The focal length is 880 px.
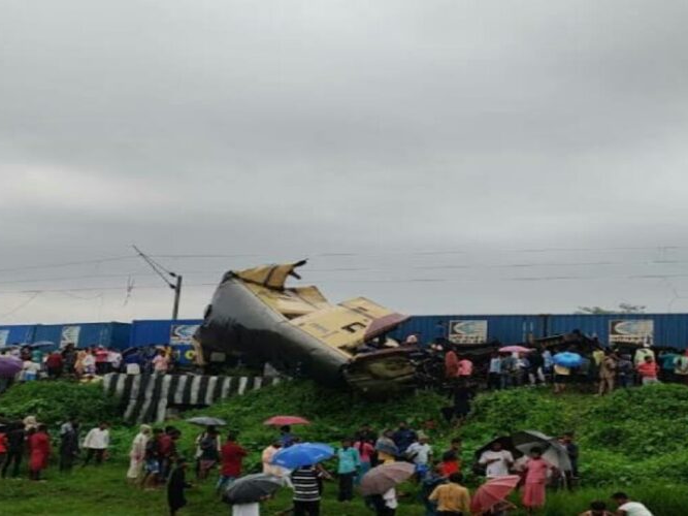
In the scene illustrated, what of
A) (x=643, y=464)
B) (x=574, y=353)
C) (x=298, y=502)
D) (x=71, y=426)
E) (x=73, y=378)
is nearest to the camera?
(x=298, y=502)

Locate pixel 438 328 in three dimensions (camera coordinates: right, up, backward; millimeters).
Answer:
(3494, -2603, -32373)

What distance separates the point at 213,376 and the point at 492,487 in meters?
16.2

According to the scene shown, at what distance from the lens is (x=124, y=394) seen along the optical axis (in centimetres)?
2639

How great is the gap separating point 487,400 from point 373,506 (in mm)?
7244

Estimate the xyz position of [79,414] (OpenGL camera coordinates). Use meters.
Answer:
(-7.52, -4.45, -25.15)

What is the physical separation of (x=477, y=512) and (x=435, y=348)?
14590mm

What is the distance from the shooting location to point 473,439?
19.6 metres

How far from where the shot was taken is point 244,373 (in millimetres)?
27063

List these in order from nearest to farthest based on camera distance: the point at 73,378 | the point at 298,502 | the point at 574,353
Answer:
the point at 298,502 < the point at 574,353 < the point at 73,378

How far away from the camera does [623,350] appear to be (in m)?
25.5

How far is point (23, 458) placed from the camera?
21.2 meters

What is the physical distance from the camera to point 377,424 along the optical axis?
68.6 feet

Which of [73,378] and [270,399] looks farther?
[73,378]

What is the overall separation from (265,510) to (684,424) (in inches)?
373

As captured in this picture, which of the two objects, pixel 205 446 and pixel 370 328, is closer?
pixel 205 446

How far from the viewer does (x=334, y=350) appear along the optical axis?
72.0ft

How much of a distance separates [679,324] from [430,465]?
14.7 m

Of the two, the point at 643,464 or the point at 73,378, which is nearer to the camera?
the point at 643,464

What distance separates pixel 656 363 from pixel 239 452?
1311 centimetres

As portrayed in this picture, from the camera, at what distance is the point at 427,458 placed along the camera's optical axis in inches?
637

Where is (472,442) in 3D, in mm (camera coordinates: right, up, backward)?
(2820, -4028, -19223)

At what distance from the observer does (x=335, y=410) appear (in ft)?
72.5
